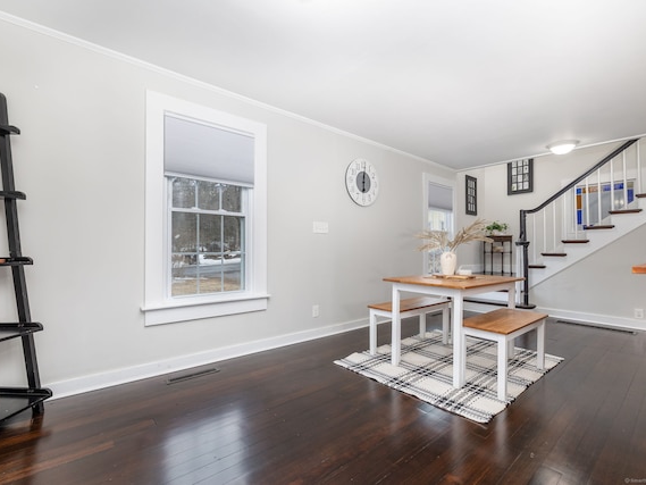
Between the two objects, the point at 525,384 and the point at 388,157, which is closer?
the point at 525,384

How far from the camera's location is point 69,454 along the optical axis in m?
1.60

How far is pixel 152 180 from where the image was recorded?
2.53m

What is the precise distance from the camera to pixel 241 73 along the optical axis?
260cm

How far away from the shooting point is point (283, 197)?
10.9 ft

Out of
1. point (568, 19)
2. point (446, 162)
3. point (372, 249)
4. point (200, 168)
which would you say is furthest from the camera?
point (446, 162)

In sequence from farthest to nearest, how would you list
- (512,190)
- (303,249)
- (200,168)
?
(512,190) → (303,249) → (200,168)

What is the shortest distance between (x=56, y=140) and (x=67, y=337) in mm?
1333

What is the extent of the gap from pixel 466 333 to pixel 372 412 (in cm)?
93

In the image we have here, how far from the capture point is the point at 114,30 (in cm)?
209

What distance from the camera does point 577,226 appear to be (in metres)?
5.43

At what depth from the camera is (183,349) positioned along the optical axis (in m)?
2.70

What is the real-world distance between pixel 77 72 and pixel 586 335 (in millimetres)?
5467

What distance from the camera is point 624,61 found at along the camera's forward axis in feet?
7.91

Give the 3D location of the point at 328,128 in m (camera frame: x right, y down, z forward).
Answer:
(0.07, -1.31, 3.75)

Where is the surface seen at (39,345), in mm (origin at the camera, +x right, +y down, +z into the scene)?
(-1844, 671, 2098)

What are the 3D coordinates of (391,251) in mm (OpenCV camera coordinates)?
(951, 126, 4528)

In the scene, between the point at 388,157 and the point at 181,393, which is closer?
the point at 181,393

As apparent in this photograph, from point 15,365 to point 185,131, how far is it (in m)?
2.00

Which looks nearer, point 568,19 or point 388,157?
point 568,19

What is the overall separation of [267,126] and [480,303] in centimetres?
418

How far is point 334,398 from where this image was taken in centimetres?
223

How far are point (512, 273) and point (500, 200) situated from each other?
153 cm
